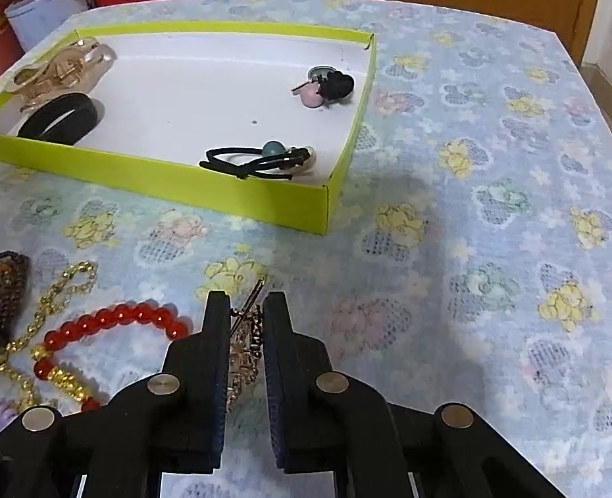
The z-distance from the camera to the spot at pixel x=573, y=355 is 15.3 cm.
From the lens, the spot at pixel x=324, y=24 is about 32.7 cm away.
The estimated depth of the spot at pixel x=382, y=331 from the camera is 16.6 cm.
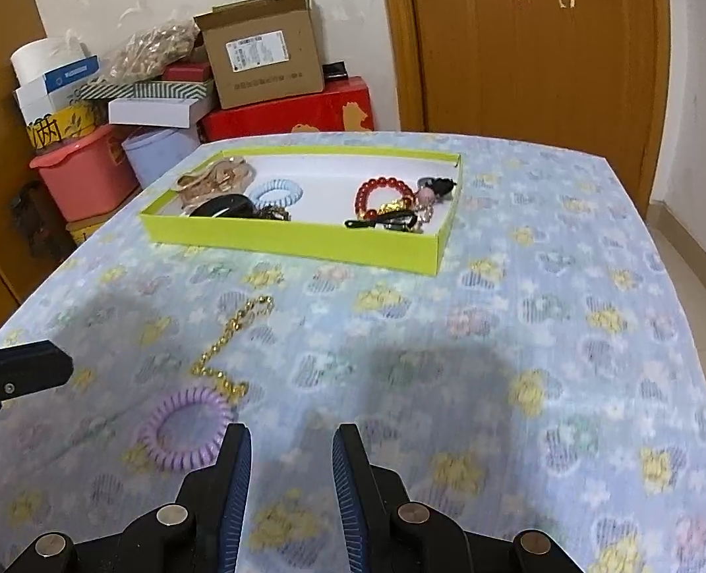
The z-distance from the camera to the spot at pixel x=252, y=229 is 31.0 cm.
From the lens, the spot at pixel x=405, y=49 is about 92.3 cm away.
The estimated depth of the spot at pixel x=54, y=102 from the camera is 70.4 cm.
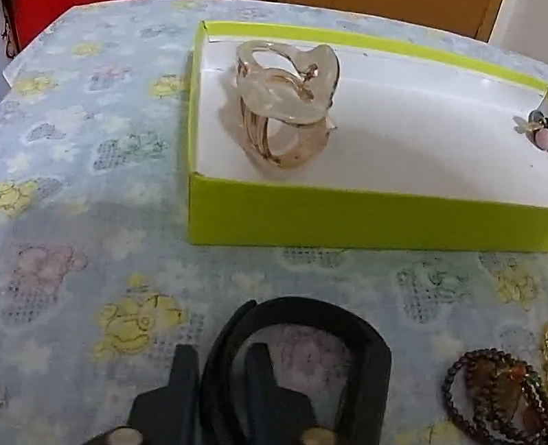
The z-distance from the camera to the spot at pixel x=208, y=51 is 24.5 cm.
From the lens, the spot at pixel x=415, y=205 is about 15.2 cm away.
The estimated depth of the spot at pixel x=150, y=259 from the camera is 15.1 cm.
